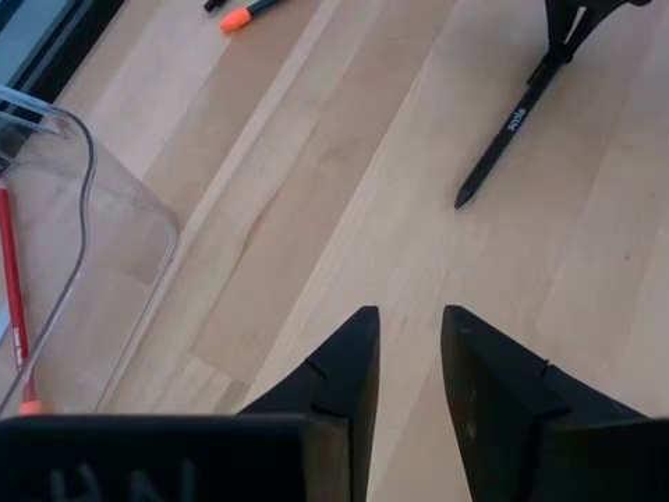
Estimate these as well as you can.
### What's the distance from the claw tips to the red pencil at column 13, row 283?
12.3 in

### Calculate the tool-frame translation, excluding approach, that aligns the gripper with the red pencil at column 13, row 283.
left by 9.8 in, down by 2.5 in

